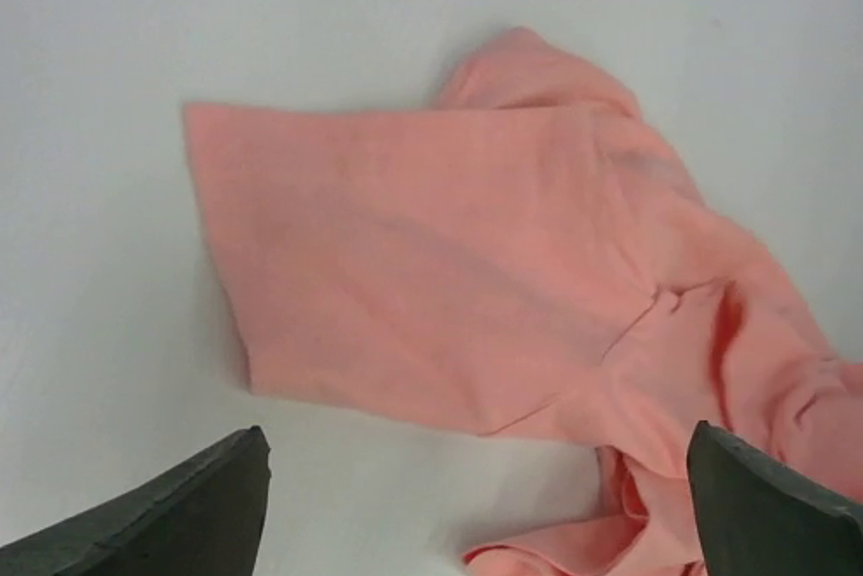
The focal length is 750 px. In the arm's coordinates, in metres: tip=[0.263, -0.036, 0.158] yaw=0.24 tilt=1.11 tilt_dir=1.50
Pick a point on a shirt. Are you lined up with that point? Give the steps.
Shirt: pixel (436, 265)
Spot straight below the gripper: (266, 451)
Error right in the image ≈ 0.070 m
Error up in the image ≈ 0.080 m
Image right, in the arm's axes = (cos(yaw), sin(yaw)) = (cos(0.24), sin(0.24)) = (0.971, 0.238)
Image up, in the arm's axes = (-sin(yaw), cos(yaw)) = (-0.238, 0.971)
Move = error right × image right + error up × image up = 0.070 × (0.971, 0.238) + 0.080 × (-0.238, 0.971) = (0.049, 0.094) m
New position = tip + move = (0.263, -0.036) + (0.049, 0.094) = (0.312, 0.058) m
Distance to move = √(0.049² + 0.094²) = 0.106 m
Lined up (within 0.02 m)? 0.106 ≥ 0.02, so no
